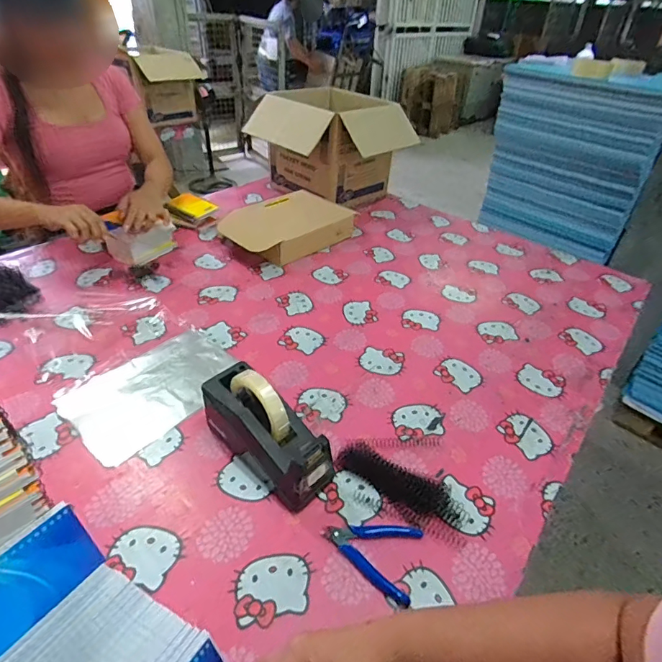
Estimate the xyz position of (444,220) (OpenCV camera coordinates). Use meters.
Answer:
(0.360, -0.352, 1.343)

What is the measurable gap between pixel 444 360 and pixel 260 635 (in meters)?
0.53

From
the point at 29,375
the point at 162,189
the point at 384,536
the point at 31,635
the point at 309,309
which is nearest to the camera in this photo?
the point at 31,635

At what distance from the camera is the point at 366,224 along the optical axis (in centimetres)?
128.1

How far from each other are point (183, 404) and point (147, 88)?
175.8 cm

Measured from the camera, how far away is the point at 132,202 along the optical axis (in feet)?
3.27

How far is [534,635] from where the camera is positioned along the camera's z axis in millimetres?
357

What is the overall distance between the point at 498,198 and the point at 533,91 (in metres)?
0.47

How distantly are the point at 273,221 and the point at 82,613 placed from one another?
81.0cm

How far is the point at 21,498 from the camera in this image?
374 millimetres

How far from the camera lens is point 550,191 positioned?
1833mm

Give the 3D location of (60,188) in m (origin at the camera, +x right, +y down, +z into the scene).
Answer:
(-0.670, -0.356, 1.065)

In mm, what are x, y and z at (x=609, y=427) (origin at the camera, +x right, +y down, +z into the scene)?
(1141, 394, 1766)

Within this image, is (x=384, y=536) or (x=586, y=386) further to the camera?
(x=586, y=386)

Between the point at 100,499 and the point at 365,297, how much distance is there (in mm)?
626

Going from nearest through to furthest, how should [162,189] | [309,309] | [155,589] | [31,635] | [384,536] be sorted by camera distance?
[31,635], [155,589], [384,536], [309,309], [162,189]

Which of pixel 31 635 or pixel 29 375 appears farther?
pixel 29 375

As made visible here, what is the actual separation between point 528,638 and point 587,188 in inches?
71.54

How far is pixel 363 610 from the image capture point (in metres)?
0.50

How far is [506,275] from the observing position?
1.08 m

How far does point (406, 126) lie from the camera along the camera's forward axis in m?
1.32

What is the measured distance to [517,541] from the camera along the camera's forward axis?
0.56 metres

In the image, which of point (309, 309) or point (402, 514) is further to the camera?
point (309, 309)
